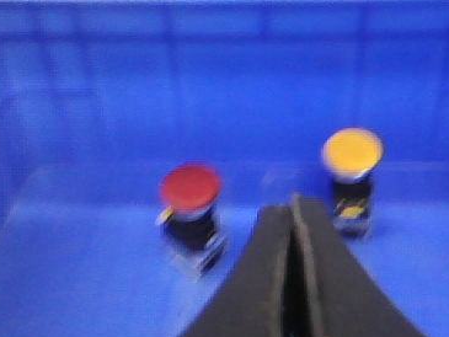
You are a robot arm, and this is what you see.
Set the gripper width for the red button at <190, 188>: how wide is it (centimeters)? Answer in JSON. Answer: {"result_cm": 3.6}
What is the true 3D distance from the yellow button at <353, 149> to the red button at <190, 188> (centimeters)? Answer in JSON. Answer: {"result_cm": 10.9}
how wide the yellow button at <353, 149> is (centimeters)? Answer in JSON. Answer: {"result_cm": 3.9}
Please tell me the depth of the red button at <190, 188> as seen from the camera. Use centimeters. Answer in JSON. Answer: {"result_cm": 37.8}
